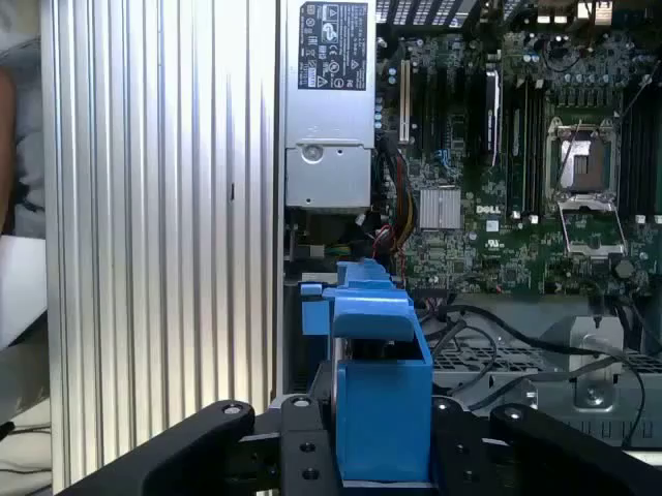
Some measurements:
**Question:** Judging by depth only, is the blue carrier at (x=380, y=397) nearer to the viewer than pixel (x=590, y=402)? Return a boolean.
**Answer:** True

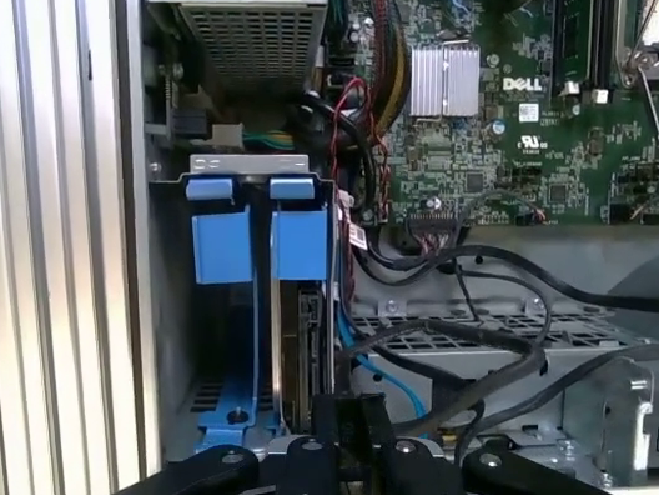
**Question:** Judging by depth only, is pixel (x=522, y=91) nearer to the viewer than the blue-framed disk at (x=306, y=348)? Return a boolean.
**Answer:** False

